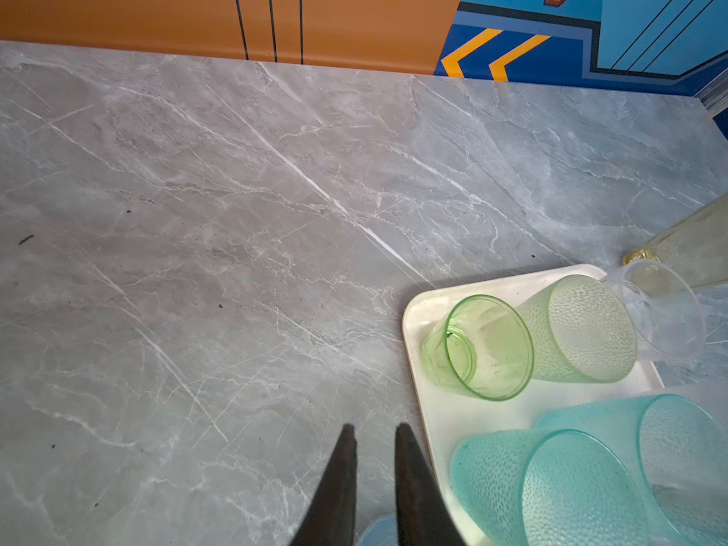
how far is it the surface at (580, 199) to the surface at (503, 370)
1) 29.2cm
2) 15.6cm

1) 29.2cm

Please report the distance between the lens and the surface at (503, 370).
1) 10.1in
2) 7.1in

1) 10.1in

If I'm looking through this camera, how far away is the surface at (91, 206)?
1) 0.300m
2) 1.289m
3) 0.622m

1) 0.300m

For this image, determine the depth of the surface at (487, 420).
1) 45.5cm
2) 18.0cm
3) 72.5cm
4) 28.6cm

4) 28.6cm

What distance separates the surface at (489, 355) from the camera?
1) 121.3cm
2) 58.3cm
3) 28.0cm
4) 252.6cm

3) 28.0cm

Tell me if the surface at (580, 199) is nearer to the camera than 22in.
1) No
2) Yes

2) Yes

